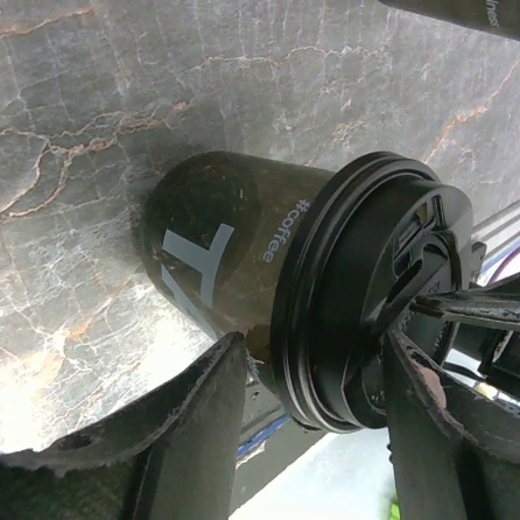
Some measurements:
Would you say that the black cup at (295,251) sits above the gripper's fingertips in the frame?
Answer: Yes.
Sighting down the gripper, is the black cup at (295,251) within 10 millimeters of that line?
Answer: No.
